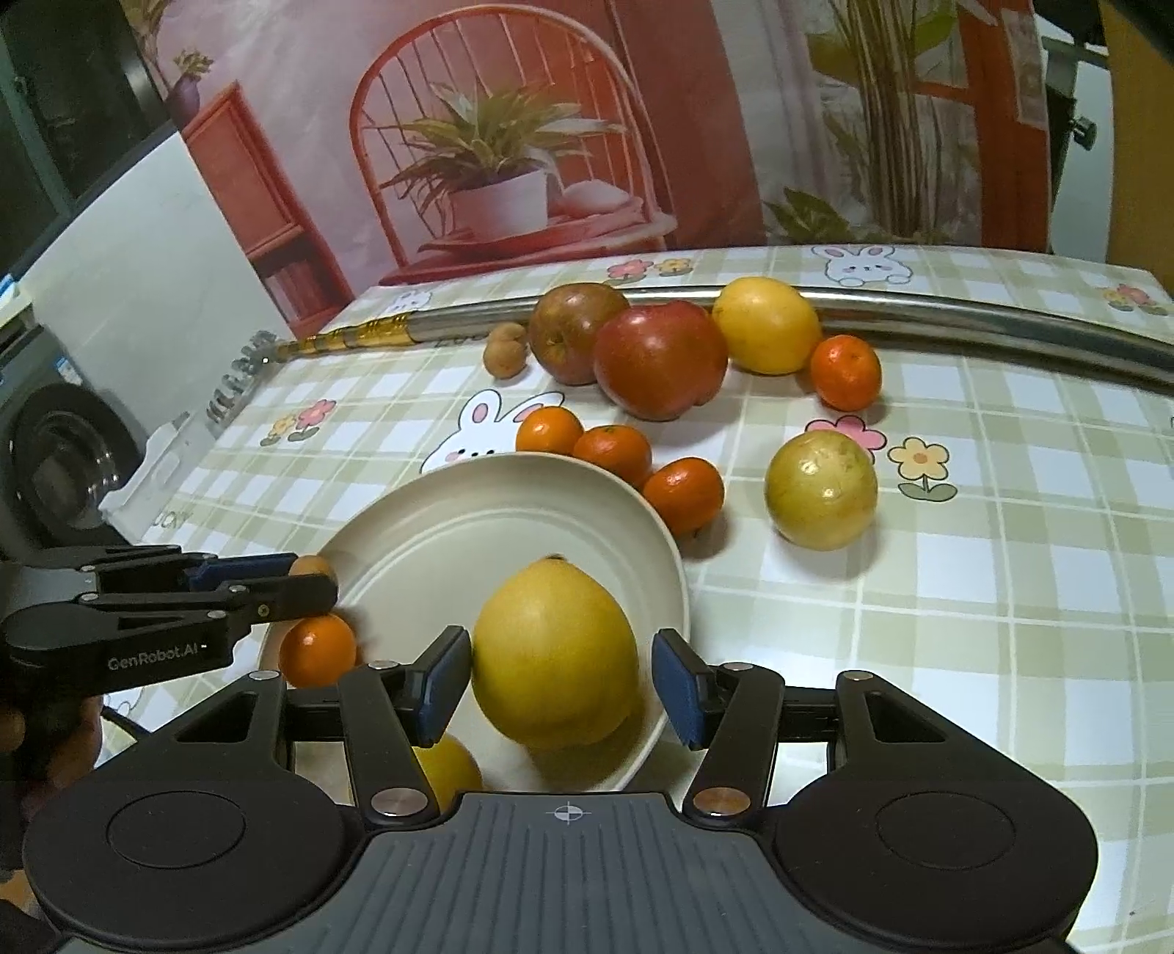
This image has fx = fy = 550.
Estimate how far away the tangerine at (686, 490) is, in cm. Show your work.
Physical span ≈ 2.8 cm
Edge pixels: (667, 465), (709, 521)
Apparent span = √((709 − 667)² + (521 − 465)²) = 70 px
Depth = focal length × physical span / apparent span = 550 × 2.8 / 70 = 22.0 cm
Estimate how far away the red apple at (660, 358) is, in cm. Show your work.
Physical span ≈ 5.9 cm
Edge pixels: (634, 306), (686, 410)
Apparent span = √((686 − 634)² + (410 − 306)²) = 116 px
Depth = focal length × physical span / apparent span = 550 × 5.9 / 116 = 28.0 cm
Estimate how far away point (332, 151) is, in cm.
61.8
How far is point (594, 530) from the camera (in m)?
0.24
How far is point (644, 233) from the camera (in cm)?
63.8
